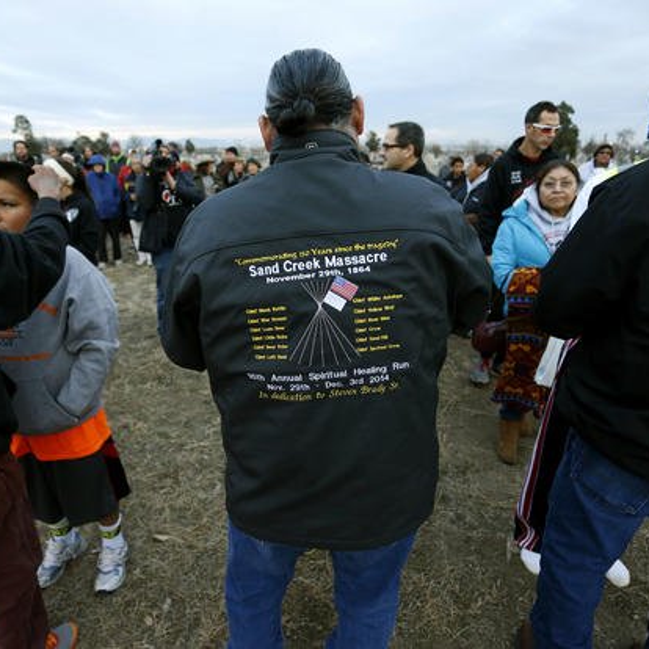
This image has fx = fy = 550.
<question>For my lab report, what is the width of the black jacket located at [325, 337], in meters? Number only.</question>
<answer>0.64</answer>
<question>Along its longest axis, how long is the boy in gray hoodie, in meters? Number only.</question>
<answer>1.31</answer>
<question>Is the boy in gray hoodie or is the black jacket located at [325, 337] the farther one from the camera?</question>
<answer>boy in gray hoodie</answer>
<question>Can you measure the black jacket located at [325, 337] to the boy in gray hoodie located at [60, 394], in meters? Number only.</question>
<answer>0.94</answer>
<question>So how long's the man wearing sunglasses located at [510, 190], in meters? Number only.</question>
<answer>1.55</answer>
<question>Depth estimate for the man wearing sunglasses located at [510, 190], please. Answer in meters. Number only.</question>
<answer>3.00</answer>
